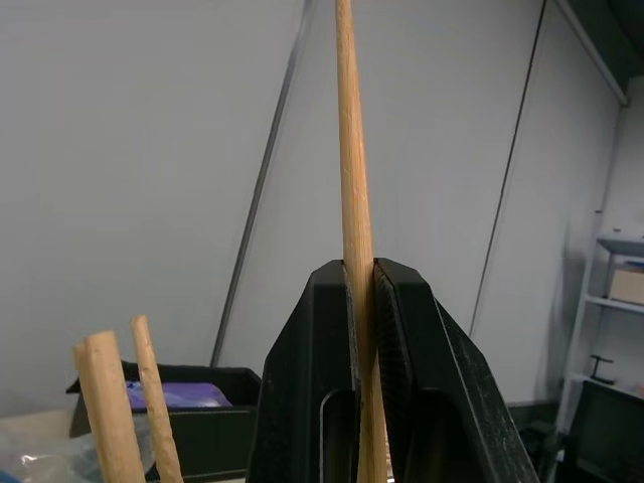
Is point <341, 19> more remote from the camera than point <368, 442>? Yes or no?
yes
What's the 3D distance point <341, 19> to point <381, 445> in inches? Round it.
around 4 inches
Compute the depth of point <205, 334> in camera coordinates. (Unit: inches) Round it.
around 34 inches
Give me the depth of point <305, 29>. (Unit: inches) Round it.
around 36 inches
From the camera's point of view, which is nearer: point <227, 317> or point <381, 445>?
point <381, 445>
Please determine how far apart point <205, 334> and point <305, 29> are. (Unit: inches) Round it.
around 29 inches
